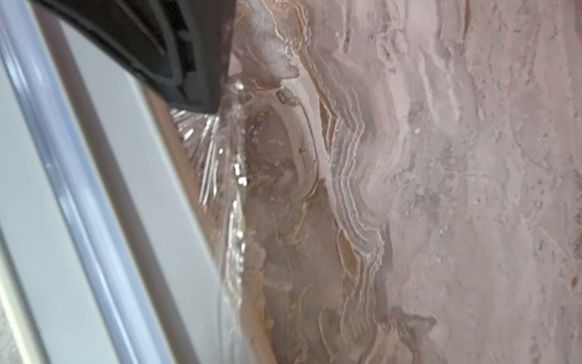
**Question:** Tell me: the point at (138, 284) or the point at (508, 145), which is nearer the camera?
**Answer:** Of the two, the point at (138, 284) and the point at (508, 145), the one nearest the camera is the point at (138, 284).

**Question:** the depth at the point at (449, 257)? [metres]
**Answer:** The distance from the camera to the point at (449, 257) is 0.195 meters.

**Question:** Which is nearer in depth, the point at (88, 65) or the point at (315, 324)?
**Answer:** Between the point at (88, 65) and the point at (315, 324), the one more in the foreground is the point at (88, 65).

